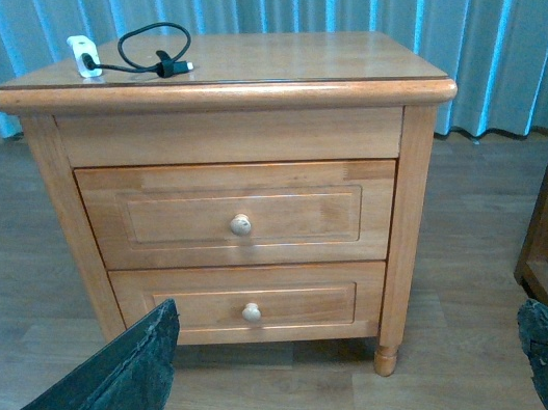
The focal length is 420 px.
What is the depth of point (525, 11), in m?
1.454
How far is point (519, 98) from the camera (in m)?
1.612
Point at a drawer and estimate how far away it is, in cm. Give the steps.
Position in the image: (162, 217)
Opposite edges: (89, 219), (389, 208)
Apparent span = √((389 - 89)² + (219 - 208)²) = 300 px
True span ≈ 36.8 cm
Depth = focal length · true span / apparent span = 420 · 36.8 / 300 = 51.5 cm
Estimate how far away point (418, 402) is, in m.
0.660
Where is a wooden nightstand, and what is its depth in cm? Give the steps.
Position in the image: (248, 188)
Opposite edges: (36, 158), (421, 209)
Apparent span = √((421 - 36)² + (209 - 158)²) = 388 px
True span ≈ 45.1 cm
Depth = focal length · true span / apparent span = 420 · 45.1 / 388 = 48.8 cm
